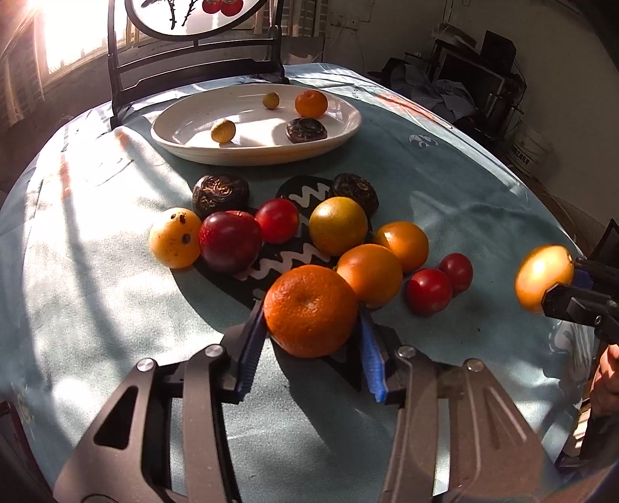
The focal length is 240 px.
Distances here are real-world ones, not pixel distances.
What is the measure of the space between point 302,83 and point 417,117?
25.3cm

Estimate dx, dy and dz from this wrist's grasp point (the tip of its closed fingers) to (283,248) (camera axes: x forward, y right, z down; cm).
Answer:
(3.2, -1.7, -3.2)

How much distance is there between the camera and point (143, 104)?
343 millimetres

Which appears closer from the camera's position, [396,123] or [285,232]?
[285,232]

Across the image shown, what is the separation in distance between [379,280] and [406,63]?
134.9 cm

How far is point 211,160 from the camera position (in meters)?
0.182

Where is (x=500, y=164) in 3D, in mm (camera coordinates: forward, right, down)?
(343, 385, -163)

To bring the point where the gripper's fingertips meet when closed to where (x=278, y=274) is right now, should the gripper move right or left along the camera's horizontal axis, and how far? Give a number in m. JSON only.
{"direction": "left", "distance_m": 0.020}

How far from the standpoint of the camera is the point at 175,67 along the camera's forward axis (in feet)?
2.190

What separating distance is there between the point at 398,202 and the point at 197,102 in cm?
31.3

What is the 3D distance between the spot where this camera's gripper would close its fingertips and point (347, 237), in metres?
0.049

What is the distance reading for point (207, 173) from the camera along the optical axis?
208 mm

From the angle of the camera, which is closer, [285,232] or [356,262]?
[356,262]

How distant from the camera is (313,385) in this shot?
108 millimetres

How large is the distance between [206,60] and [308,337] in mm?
1134

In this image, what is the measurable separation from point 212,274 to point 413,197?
0.185 metres

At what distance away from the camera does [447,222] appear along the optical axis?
0.194m

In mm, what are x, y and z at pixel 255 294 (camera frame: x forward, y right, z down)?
(140, -33, 29)

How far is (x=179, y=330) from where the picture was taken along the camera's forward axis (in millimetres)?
117

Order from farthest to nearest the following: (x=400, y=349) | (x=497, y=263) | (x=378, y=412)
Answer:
(x=497, y=263) > (x=378, y=412) > (x=400, y=349)

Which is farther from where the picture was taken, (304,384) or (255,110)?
(255,110)

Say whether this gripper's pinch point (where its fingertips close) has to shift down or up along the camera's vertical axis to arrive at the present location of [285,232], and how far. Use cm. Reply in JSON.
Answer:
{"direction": "up", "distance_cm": 4.3}

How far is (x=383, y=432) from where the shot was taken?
3.67 inches

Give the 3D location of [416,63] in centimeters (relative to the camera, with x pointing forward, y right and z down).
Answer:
(103.3, 66.1, -112.3)

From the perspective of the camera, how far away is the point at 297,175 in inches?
8.42

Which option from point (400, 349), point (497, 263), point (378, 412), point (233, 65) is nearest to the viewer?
point (400, 349)

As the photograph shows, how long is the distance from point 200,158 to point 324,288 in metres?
0.157
